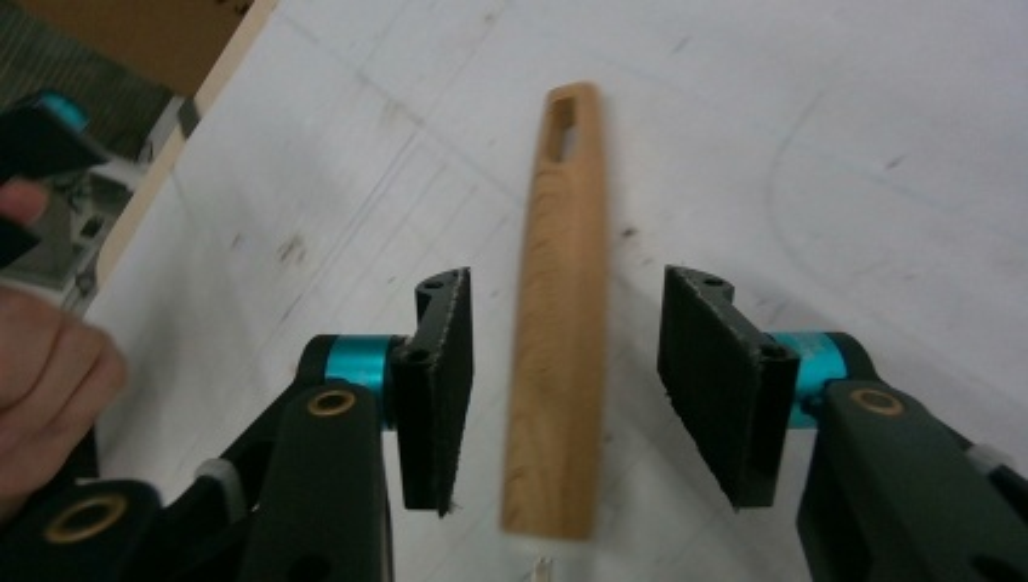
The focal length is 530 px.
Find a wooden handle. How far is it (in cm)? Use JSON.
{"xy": [554, 423], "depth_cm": 12.2}
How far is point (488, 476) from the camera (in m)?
0.142
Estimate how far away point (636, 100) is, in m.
0.152
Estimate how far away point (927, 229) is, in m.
0.103
